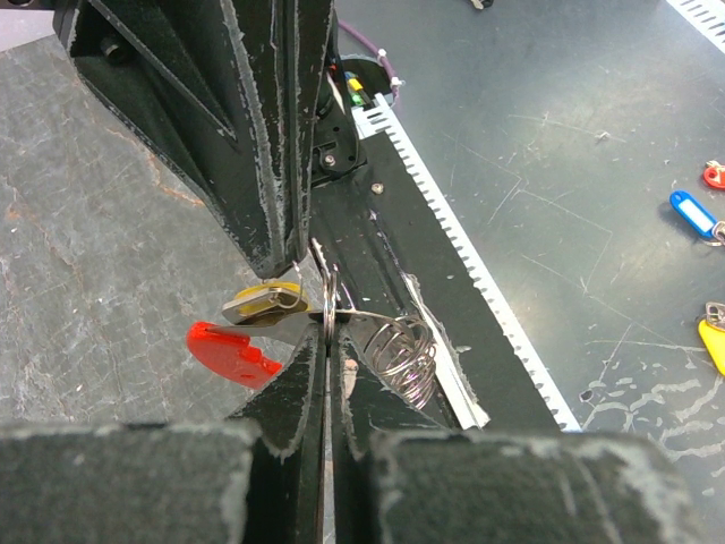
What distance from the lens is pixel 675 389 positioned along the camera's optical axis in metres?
0.376

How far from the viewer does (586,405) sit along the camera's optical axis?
0.374 meters

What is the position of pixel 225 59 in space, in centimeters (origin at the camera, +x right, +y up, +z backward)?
(-3.2, 4.9, -11.1)

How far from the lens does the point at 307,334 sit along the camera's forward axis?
135 millimetres

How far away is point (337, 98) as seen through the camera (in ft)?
1.676

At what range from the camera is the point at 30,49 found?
1.901 ft

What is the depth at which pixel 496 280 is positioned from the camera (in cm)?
42.1

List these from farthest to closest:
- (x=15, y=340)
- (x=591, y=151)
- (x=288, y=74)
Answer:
1. (x=591, y=151)
2. (x=15, y=340)
3. (x=288, y=74)

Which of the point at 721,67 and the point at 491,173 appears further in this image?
the point at 721,67

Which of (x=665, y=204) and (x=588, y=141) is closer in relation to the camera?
(x=665, y=204)

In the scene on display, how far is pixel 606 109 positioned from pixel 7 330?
60.3cm

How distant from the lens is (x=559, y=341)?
396 millimetres

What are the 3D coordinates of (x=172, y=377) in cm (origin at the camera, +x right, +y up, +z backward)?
(-15.7, -8.8, -39.6)

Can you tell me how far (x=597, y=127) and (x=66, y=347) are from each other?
1.744ft

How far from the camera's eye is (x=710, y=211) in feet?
1.443

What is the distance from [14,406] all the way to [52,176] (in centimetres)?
23.8

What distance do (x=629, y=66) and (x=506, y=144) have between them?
0.545 ft

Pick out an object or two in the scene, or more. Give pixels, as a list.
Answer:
- red tag (233, 350)
- yellow key (264, 302)
- keyring (399, 355)
